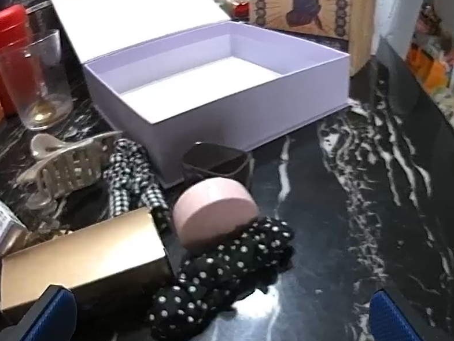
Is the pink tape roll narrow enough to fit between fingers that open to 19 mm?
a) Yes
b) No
b)
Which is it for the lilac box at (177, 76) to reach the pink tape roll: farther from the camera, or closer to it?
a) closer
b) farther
a)
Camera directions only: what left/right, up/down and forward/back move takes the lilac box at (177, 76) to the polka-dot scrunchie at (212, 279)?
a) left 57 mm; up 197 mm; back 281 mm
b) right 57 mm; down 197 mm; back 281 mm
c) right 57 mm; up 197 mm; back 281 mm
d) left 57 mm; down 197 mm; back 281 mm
b)
